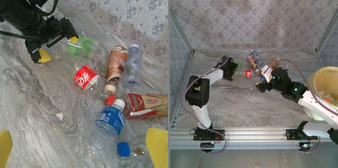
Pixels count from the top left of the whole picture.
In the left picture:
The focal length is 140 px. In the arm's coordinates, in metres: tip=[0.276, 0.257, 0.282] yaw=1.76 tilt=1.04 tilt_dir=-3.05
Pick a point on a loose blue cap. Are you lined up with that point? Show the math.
Loose blue cap: at (123, 149)
Spot straight below the gripper: (60, 164)
Gap right in the image ≈ 0.139 m
Gap up in the image ≈ 0.024 m
Image right, in the arm's axes = (cos(yaw), sin(yaw)) = (cos(1.76), sin(1.76)) = (-0.188, 0.982)
Image up, in the arm's axes = (-sin(yaw), cos(yaw)) = (-0.982, -0.188)
Move = gap right * image right + gap up * image up = 0.139 * (-0.188, 0.982) + 0.024 * (-0.982, -0.188) = (-0.050, 0.132) m
Goal = tip + move = (0.276, 0.257) + (-0.050, 0.132) = (0.226, 0.389) m
Length of the move = sqrt((-0.050)^2 + 0.132^2) = 0.141 m
Lined up (within 0.02 m)? 0.141 >= 0.02, so no
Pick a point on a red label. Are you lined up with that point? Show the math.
Red label: at (85, 76)
Spot straight below the gripper: (60, 164)
Gap right in the image ≈ 0.054 m
Gap up in the image ≈ 0.204 m
Image right, in the arm's axes = (cos(yaw), sin(yaw)) = (cos(1.76), sin(1.76)) = (-0.188, 0.982)
Image up, in the arm's axes = (-sin(yaw), cos(yaw)) = (-0.982, -0.188)
Move = gap right * image right + gap up * image up = 0.054 * (-0.188, 0.982) + 0.204 * (-0.982, -0.188) = (-0.210, 0.015) m
Goal = tip + move = (0.276, 0.257) + (-0.210, 0.015) = (0.066, 0.272) m
Length of the move = sqrt((-0.210)^2 + 0.015^2) = 0.211 m
Lined up (within 0.02 m)? 0.211 >= 0.02, so no
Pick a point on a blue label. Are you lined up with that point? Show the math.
Blue label: at (110, 121)
Spot straight below the gripper: (60, 164)
Gap right in the image ≈ 0.106 m
Gap up in the image ≈ 0.081 m
Image right, in the arm's axes = (cos(yaw), sin(yaw)) = (cos(1.76), sin(1.76)) = (-0.188, 0.982)
Image up, in the arm's axes = (-sin(yaw), cos(yaw)) = (-0.982, -0.188)
Move = gap right * image right + gap up * image up = 0.106 * (-0.188, 0.982) + 0.081 * (-0.982, -0.188) = (-0.099, 0.089) m
Goal = tip + move = (0.276, 0.257) + (-0.099, 0.089) = (0.177, 0.346) m
Length of the move = sqrt((-0.099)^2 + 0.089^2) = 0.133 m
Lined up (within 0.02 m)? 0.133 >= 0.02, so no
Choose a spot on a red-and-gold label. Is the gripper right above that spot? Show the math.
Red-and-gold label: at (150, 104)
Spot straight below the gripper: (60, 164)
Gap right in the image ≈ 0.221 m
Gap up in the image ≈ 0.129 m
Image right, in the arm's axes = (cos(yaw), sin(yaw)) = (cos(1.76), sin(1.76)) = (-0.188, 0.982)
Image up, in the arm's axes = (-sin(yaw), cos(yaw)) = (-0.982, -0.188)
Move = gap right * image right + gap up * image up = 0.221 * (-0.188, 0.982) + 0.129 * (-0.982, -0.188) = (-0.168, 0.193) m
Goal = tip + move = (0.276, 0.257) + (-0.168, 0.193) = (0.108, 0.450) m
Length of the move = sqrt((-0.168)^2 + 0.193^2) = 0.256 m
Lined up (within 0.02 m)? 0.256 >= 0.02, so no
